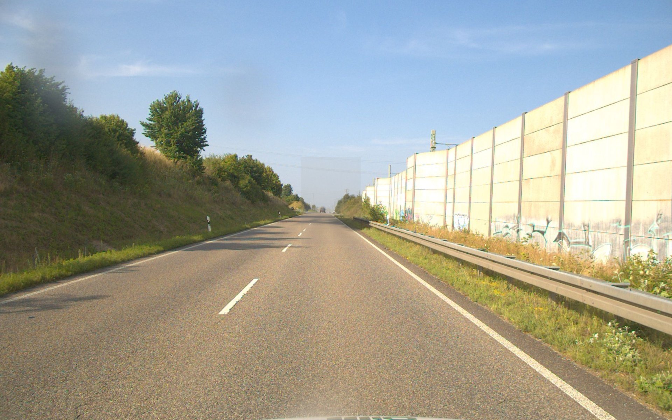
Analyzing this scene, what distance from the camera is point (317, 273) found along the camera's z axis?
1409cm

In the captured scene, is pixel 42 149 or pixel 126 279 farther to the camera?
pixel 42 149

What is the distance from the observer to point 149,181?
39.1 m

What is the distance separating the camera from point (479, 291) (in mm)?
10072

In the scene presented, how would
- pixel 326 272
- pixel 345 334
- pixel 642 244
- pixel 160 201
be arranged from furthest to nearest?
pixel 160 201
pixel 642 244
pixel 326 272
pixel 345 334

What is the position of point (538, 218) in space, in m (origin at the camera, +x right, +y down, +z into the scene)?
(8.59, 0.50, 24.70)

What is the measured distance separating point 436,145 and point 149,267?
3992 cm

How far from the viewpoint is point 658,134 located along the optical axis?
15.8m

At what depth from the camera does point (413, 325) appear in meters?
7.68

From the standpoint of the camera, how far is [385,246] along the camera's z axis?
2401cm

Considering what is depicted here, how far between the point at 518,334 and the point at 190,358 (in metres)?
4.04

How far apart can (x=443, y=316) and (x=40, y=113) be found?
2400 centimetres

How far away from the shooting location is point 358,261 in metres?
17.5

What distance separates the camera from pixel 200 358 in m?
5.84

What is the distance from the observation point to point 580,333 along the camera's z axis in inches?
271

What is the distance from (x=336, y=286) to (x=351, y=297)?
146cm

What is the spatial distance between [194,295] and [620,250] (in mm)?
13640

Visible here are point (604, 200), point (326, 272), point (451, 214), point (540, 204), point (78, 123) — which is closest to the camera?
point (326, 272)

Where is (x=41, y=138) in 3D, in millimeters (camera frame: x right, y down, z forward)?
(-13293, -2872, 25063)

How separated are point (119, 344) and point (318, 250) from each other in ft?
51.4

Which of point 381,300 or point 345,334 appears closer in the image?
point 345,334

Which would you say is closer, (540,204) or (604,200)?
(604,200)

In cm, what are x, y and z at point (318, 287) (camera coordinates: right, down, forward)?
(-47, 156, 1137)
